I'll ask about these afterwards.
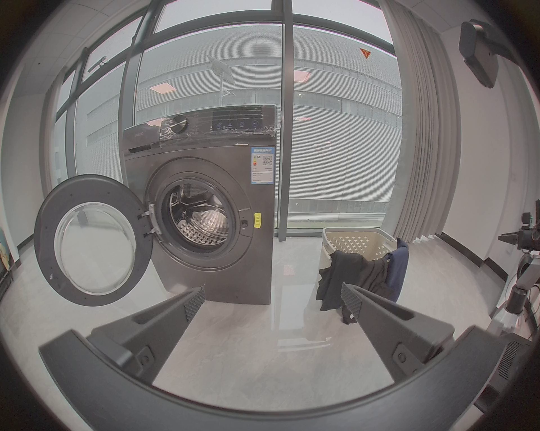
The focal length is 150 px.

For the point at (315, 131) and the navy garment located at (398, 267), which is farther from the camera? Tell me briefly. I'd go with the point at (315, 131).
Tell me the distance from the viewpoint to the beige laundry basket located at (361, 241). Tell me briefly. I'd estimate 0.741 m.
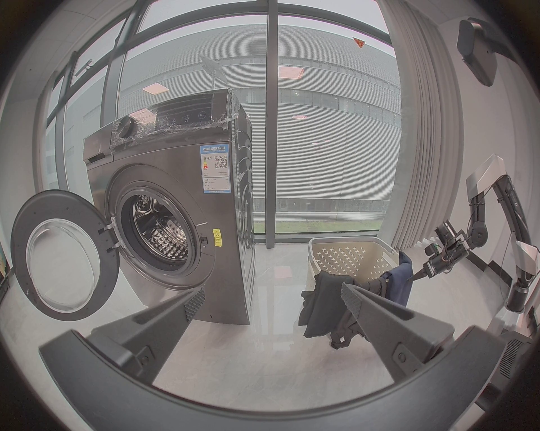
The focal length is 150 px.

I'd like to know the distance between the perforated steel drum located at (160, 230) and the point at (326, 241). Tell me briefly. roughly 0.801 m
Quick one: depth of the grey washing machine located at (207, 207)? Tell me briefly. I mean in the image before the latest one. About 0.788 m from the camera.
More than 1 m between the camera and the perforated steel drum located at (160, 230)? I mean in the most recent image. nope
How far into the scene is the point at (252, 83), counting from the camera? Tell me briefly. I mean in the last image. Somewhere near 0.805 m.
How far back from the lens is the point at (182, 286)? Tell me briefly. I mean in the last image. Looks like 0.458 m.
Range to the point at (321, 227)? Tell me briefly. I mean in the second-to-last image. 1.382 m.
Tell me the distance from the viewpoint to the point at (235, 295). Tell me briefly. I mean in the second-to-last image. Depth: 0.628 m.
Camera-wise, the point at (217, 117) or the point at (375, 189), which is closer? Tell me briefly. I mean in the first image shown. Going with the point at (217, 117).
